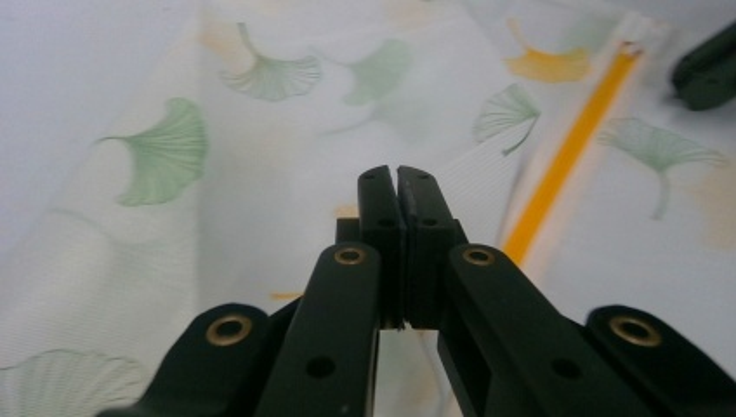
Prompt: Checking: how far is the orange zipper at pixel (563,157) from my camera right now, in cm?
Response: 18.2 cm.

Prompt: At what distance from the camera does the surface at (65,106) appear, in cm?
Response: 21.5 cm.

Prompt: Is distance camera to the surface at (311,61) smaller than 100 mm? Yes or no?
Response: No.

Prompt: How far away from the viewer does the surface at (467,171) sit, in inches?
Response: 7.0 in.

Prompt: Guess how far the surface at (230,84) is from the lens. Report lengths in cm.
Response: 21.8 cm.

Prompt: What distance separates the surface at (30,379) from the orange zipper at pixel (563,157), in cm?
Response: 24.5 cm.

